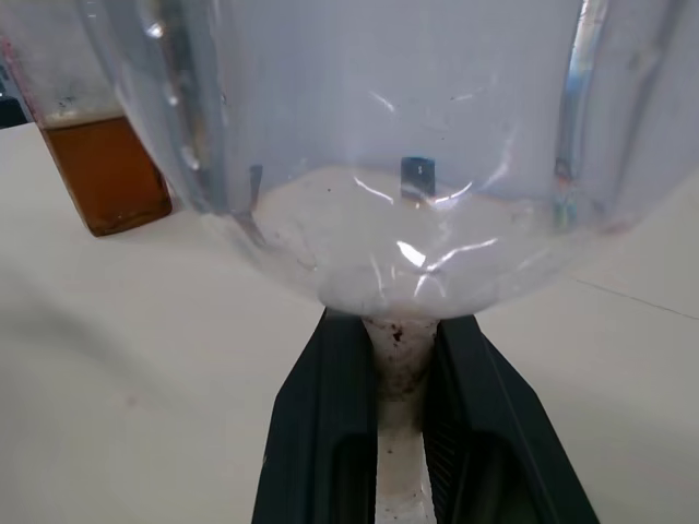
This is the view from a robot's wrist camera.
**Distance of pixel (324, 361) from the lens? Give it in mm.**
roughly 66 millimetres

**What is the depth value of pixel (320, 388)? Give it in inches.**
roughly 2.5 inches

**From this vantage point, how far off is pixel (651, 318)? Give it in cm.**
roughly 19.3 centimetres

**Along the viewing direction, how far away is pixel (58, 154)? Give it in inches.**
roughly 10.2 inches

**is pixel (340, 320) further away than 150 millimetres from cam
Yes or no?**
no

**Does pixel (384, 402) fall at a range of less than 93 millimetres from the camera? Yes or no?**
yes

